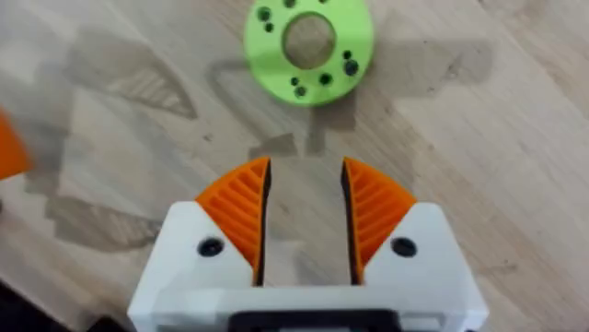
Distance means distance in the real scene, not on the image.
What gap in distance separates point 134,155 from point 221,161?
0.071 m

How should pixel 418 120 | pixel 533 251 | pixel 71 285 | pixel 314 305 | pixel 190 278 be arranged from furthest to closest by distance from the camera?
pixel 71 285
pixel 533 251
pixel 418 120
pixel 190 278
pixel 314 305

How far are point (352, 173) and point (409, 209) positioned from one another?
3.6 centimetres

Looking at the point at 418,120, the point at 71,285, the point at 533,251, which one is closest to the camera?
the point at 418,120

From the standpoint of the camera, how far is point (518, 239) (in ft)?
0.921

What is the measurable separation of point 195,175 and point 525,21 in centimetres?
27.2

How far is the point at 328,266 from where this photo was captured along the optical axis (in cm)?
29.2

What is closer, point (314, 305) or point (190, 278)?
point (314, 305)

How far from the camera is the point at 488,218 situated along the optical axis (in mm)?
277

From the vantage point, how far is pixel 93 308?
1.030 feet

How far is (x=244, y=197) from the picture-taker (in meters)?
0.169

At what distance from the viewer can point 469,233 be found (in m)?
0.281

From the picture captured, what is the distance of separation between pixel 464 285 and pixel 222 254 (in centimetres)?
9.2

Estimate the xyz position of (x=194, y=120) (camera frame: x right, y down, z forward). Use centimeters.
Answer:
(-8.2, -3.2, 26.5)

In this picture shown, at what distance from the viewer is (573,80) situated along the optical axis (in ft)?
0.812

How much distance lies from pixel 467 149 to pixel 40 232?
1.210 ft

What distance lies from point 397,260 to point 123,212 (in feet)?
0.805

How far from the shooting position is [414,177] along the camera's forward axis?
0.270 m

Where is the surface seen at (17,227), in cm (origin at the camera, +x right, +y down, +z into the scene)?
(-24.7, 5.8, 29.6)

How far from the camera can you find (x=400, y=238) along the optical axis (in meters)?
0.140

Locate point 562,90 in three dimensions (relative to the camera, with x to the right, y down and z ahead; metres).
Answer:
(0.196, -0.052, 0.249)

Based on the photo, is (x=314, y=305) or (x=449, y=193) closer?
(x=314, y=305)

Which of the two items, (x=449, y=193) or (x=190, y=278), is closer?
(x=190, y=278)
